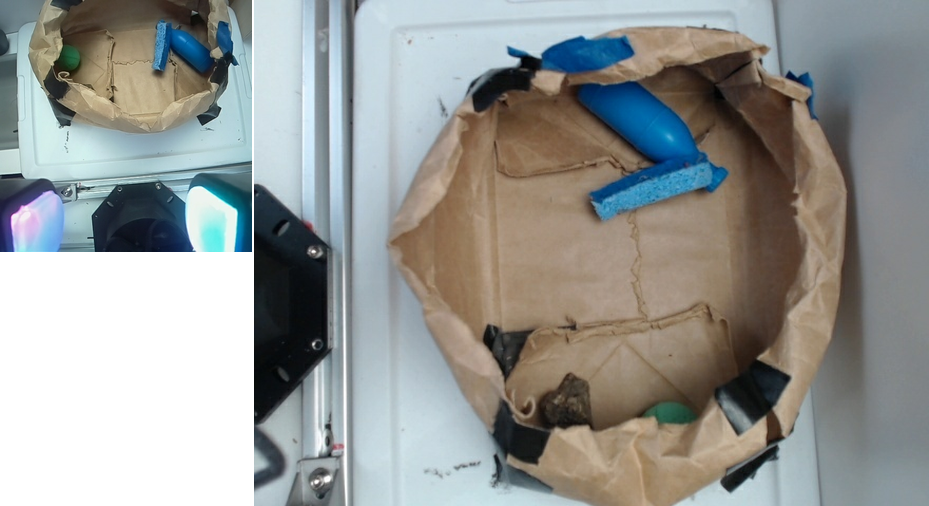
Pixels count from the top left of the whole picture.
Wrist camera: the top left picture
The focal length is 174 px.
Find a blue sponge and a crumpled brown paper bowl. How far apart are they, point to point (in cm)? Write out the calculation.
Blue sponge: pixel (161, 45), depth ≈ 25.7 cm
Crumpled brown paper bowl: pixel (131, 120), depth ≈ 15.9 cm
Offset in the image plane ≈ 12.9 cm
Depth offset = 25.7 - 15.9 = 9.8 cm
Total distance = sqrt(offset in the image plane^2 + depth offset^2) = sqrt(12.9^2 + 9.8^2) = 16.2 cm
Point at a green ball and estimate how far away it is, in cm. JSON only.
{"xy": [69, 57], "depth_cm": 26.5}
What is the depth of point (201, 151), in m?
0.279
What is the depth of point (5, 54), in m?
0.323
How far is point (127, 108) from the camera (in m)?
0.284
